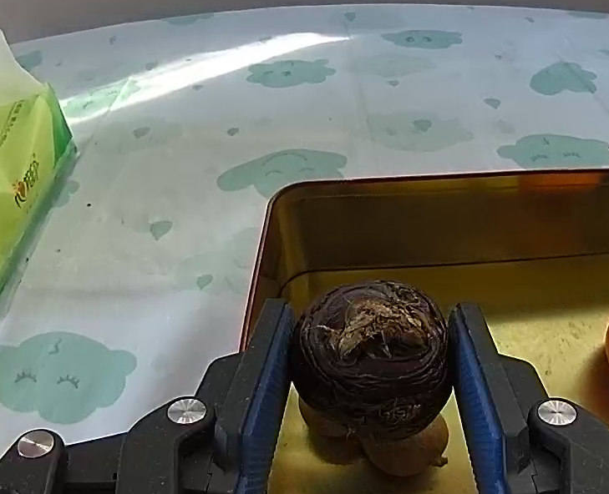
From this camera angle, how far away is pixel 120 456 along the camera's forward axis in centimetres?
7.4

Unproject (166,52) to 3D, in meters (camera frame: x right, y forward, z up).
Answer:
(-0.123, 0.411, 0.163)

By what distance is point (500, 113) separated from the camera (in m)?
0.305

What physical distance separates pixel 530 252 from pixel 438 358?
0.127 meters

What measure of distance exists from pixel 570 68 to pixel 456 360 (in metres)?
0.342

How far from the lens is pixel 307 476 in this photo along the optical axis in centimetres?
15.8

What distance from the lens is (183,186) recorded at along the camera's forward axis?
27.5 cm

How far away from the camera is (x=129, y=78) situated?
1.251 ft

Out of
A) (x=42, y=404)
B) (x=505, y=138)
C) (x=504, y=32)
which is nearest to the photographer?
(x=42, y=404)

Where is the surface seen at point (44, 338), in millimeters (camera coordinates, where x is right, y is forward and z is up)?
(-115, 205, -43)

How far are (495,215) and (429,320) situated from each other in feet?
0.338

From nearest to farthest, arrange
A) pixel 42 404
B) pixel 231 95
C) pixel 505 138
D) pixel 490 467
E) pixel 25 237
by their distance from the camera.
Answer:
pixel 490 467
pixel 42 404
pixel 25 237
pixel 505 138
pixel 231 95

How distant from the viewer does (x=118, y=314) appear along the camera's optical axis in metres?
0.214

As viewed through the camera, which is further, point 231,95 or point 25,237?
point 231,95

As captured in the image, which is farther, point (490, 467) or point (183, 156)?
point (183, 156)

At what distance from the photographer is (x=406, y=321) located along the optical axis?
0.349 feet

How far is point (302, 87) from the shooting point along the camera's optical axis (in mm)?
346

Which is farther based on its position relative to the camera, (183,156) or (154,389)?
(183,156)

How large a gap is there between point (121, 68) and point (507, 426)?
410 millimetres

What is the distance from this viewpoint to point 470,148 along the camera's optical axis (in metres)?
0.280

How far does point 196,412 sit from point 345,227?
0.415ft

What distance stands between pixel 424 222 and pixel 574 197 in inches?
2.48

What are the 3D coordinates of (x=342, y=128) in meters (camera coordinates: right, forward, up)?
(0.022, 0.305, 0.072)
